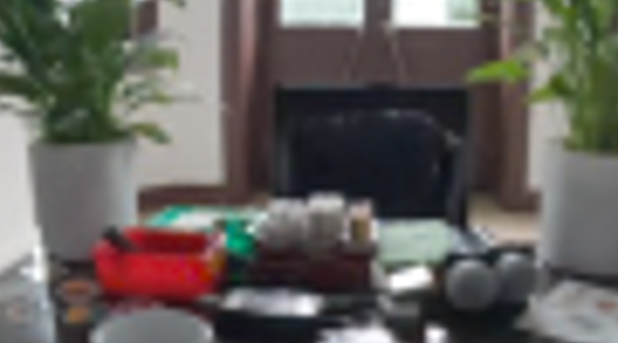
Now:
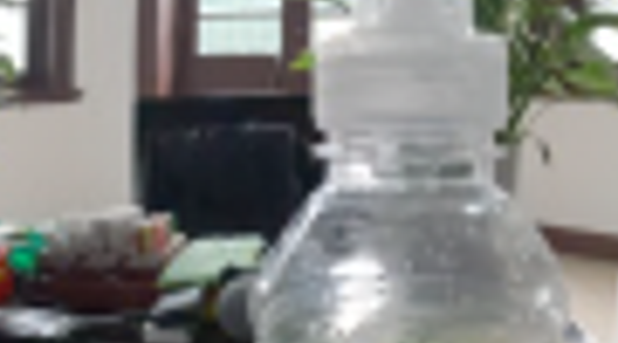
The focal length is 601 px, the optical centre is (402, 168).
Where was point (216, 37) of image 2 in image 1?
[299, 9]
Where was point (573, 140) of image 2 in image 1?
out of view
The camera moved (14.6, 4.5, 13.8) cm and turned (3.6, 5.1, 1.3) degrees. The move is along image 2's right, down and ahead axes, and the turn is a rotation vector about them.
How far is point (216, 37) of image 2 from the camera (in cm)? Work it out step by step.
In image 1: (299, 9)
Lens distortion: too large to triangulate
Depth ≈ 357.5 cm
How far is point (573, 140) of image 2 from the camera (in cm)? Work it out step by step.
In image 1: out of view, so can't triangulate
Depth ≈ 343.1 cm
